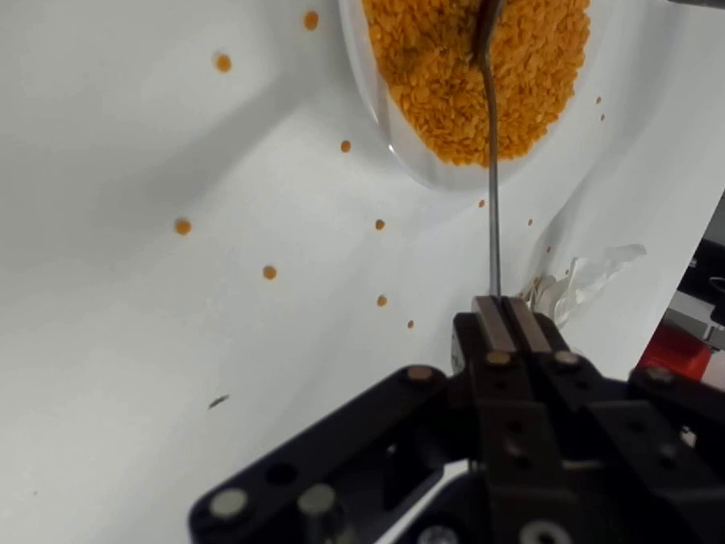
Relative to the camera, the white plate at (399,141) sits at a depth of one hundred eighty millimetres.
The orange grains at (439,73) sits one hundred eighty-nine millimetres from the camera.
How much farther pixel (684,345) is than the spoon at (493,137) from the camera: three thousand three hundred eighty-four millimetres.
The estimated distance from the spoon at (493,137) to the white plate at (399,141) is forty-seven millimetres.
Subtracting the depth of pixel (327,475) from that of pixel (520,154) gives one hundred forty-eight millimetres.
